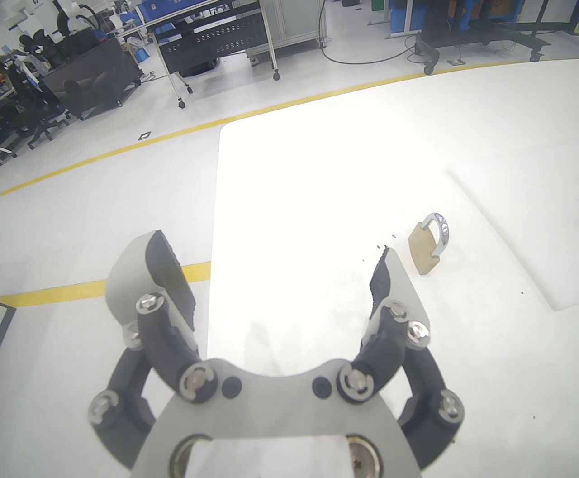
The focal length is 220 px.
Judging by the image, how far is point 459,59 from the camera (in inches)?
66.12

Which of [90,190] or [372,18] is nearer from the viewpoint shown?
[90,190]

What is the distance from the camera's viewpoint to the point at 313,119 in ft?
1.368

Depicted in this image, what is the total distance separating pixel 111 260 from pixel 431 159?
1.675 m

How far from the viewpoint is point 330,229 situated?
274mm

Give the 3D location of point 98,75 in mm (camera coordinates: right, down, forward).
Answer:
(-2681, -2384, 2905)

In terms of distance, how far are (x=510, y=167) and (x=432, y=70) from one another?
2073mm

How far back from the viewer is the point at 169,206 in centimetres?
148.6

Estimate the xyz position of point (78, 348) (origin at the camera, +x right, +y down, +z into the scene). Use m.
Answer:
(-1.029, 0.559, 1.025)

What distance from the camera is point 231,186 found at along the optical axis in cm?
35.1

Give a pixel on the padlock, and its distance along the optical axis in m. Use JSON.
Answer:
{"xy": [424, 254], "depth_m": 0.222}

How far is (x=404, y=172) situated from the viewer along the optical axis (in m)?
0.302

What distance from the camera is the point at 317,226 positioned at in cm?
28.0

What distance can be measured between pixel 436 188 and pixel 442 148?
8.8cm

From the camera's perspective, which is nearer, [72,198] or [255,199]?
[255,199]

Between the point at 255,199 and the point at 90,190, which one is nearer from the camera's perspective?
the point at 255,199

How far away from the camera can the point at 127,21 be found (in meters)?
3.189

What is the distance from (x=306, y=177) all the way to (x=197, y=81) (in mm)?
3427
